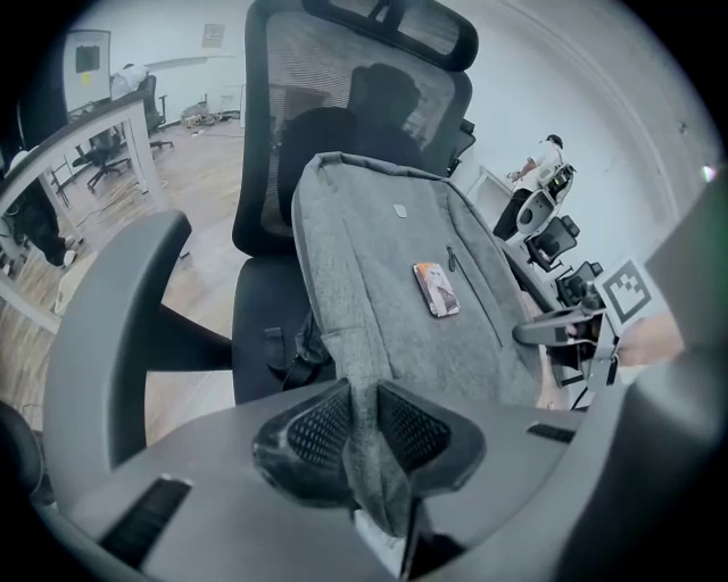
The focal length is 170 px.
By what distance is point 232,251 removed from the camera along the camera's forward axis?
0.754 metres

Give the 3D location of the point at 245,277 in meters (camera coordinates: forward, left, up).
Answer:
(0.279, 0.215, 0.028)

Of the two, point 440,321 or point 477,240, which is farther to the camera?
point 477,240

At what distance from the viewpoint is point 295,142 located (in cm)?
21.9

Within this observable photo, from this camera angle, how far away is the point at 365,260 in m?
0.165

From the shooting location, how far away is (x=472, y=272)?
0.691ft

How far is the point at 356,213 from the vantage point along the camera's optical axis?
0.181 metres

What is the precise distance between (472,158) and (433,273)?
2.737 metres

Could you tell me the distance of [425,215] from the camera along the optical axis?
8.82 inches

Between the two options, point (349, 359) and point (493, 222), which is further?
point (493, 222)

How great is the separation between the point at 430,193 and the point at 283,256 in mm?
298

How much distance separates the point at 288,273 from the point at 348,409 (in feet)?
0.882

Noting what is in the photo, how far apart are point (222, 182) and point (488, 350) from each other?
178.5cm

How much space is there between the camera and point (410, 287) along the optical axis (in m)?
0.170

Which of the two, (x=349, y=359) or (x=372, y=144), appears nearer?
(x=349, y=359)

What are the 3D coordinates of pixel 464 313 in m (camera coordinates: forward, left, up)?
(0.174, -0.114, -0.022)

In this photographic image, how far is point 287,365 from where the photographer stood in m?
0.203

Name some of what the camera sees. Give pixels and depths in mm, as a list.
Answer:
- backpack [394, 294]: 162 mm
